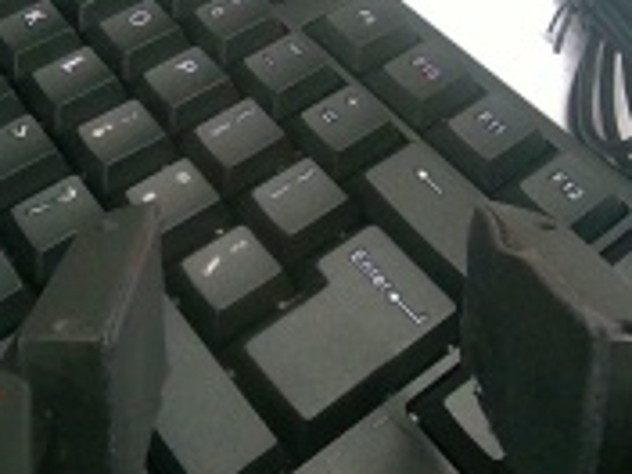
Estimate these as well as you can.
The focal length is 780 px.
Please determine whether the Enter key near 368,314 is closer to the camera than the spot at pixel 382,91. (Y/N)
Y

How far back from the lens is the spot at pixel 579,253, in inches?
Approximately 3 inches.

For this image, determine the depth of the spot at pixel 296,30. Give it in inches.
About 7 inches from the camera.

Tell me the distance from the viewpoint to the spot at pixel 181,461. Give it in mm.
Somewhere near 118 millimetres.

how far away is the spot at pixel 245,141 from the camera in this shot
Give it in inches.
Somewhere near 6 inches.

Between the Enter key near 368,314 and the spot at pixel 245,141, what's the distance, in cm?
~4 centimetres

